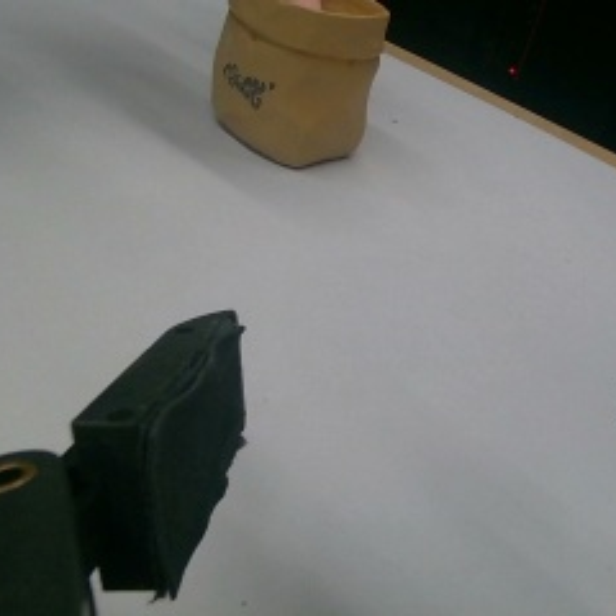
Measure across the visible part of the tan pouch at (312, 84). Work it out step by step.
Physical span: about 8.3 cm
Edge pixels: (211, 84), (370, 84)
Apparent span = 370 - 211 = 159 px
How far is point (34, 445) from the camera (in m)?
0.142
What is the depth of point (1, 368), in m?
0.157
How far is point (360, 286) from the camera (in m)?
0.227
